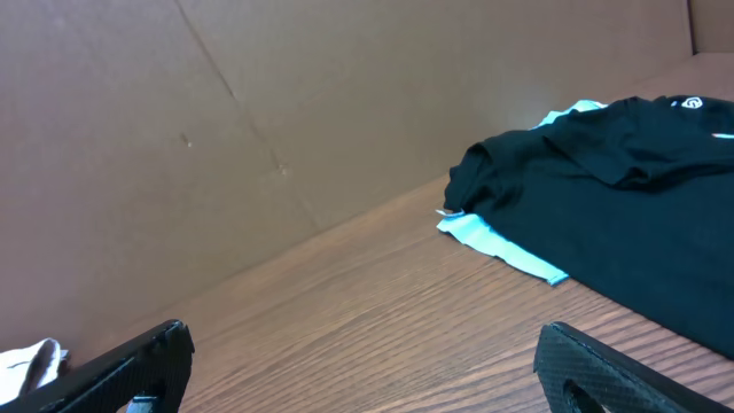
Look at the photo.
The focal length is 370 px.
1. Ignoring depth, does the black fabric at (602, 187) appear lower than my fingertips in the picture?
No.
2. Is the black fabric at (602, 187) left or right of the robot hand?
Right, no doubt.
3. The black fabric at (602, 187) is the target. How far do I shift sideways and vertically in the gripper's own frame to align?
It's 23.4 centimetres right and 6.4 centimetres down.
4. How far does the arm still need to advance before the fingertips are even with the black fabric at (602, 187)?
Around 26.8 centimetres to go.
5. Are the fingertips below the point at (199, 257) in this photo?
Yes.
